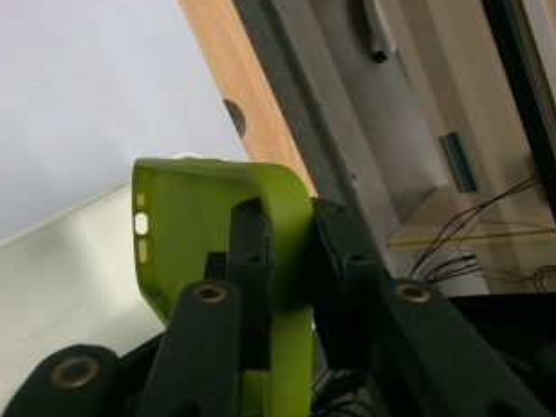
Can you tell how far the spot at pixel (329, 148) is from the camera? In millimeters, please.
Approx. 1528 millimeters
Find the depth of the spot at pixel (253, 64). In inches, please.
Approx. 18.9 inches
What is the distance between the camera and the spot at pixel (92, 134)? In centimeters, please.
Approx. 31.5 centimeters
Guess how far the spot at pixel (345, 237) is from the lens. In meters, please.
Approx. 0.084 meters
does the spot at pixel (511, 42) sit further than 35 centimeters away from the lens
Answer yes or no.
Yes
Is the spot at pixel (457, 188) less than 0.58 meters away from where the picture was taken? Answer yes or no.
No
